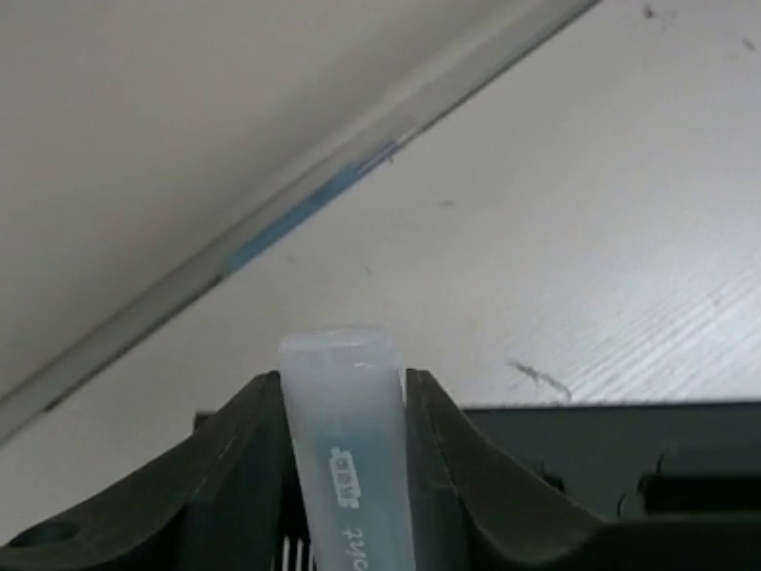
The Euclidean distance from the gripper fingertips to the pale blue pen is 0.3 centimeters.
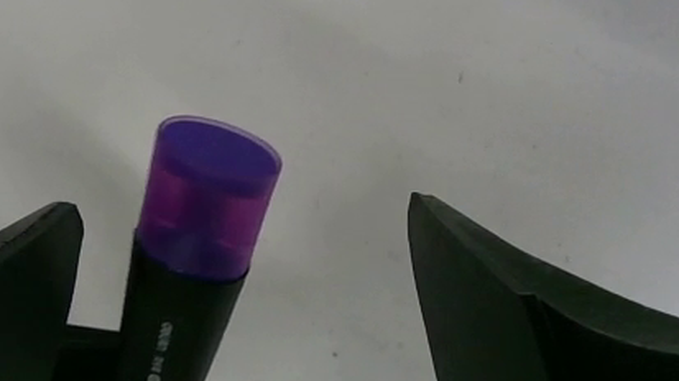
The Euclidean distance from the gripper fingertips to the purple highlighter @ <214, 171> is 2.4 centimeters.
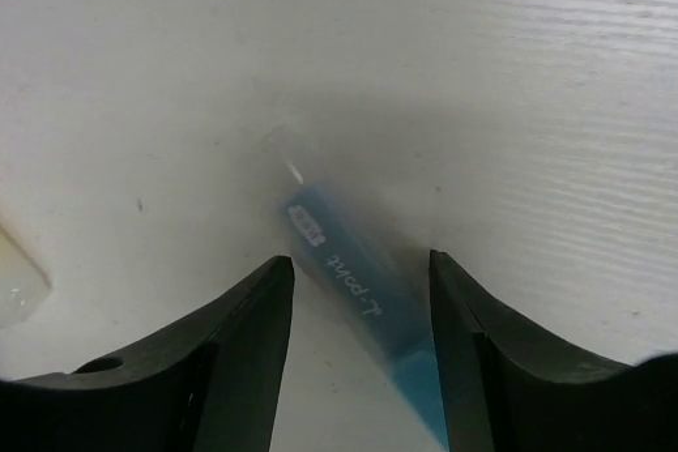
The Euclidean distance from the gripper fingertips to the pale yellow highlighter is 13.5 centimeters.
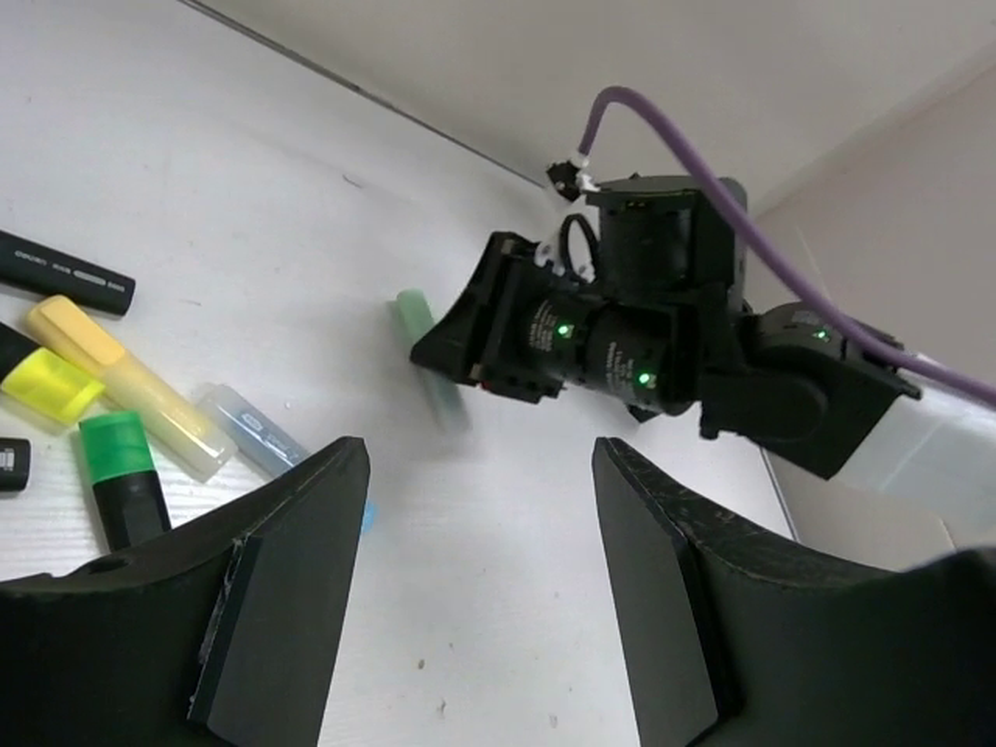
The Euclidean distance from the gripper fingertips to the yellow highlighter @ <56, 319> is 25.4 centimeters.
